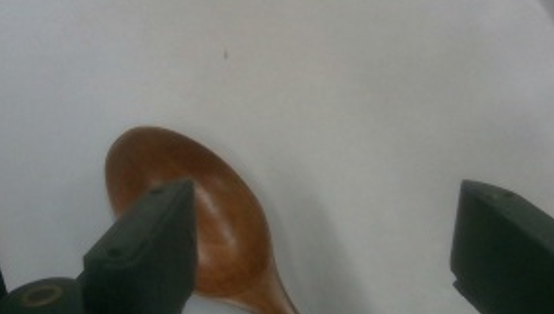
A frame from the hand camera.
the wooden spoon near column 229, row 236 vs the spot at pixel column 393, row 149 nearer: the wooden spoon near column 229, row 236
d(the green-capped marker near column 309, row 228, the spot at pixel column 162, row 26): not visible
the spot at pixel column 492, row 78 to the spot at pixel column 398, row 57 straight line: 1.6 in
